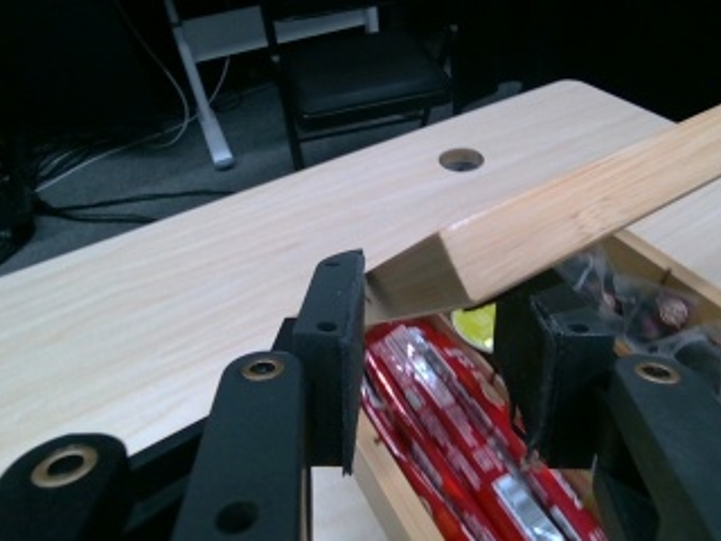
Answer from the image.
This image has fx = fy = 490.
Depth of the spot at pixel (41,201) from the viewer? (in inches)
68.3 in
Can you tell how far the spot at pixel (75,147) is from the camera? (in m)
2.025 m
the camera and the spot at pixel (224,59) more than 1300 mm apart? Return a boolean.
True
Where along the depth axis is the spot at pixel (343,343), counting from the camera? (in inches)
2.9 in
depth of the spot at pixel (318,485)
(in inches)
11.7 in
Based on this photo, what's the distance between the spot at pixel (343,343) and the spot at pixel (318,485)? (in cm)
25.3 cm
